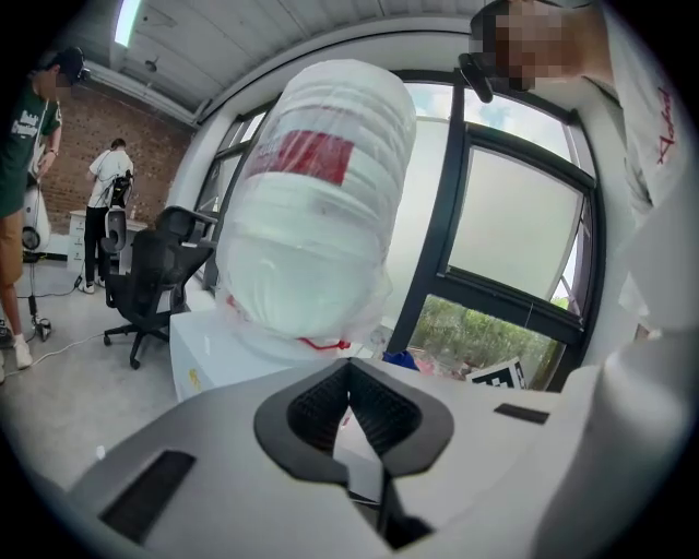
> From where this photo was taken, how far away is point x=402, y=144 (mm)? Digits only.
187
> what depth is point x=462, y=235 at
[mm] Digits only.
640
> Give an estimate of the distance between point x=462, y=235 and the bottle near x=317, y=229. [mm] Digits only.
732
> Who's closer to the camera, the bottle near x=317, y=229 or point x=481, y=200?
bottle near x=317, y=229
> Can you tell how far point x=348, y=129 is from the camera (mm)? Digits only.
146
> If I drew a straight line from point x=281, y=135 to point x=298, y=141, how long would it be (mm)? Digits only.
32
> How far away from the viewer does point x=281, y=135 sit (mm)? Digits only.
149
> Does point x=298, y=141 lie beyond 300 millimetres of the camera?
Nope.
